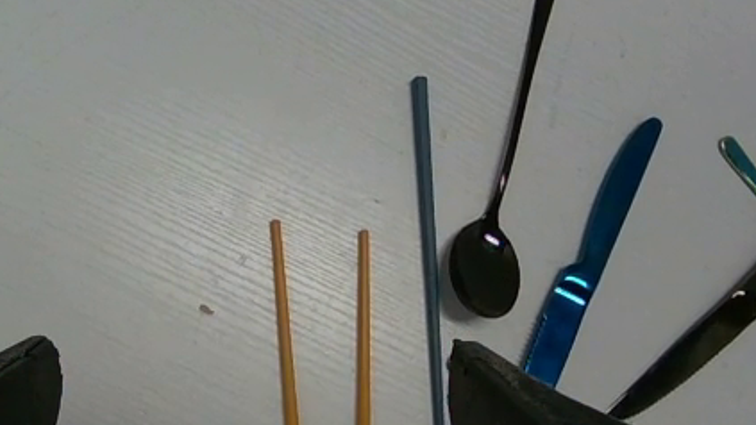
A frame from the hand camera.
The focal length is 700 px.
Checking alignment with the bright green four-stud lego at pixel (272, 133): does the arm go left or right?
no bright green four-stud lego visible
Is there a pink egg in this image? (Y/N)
N
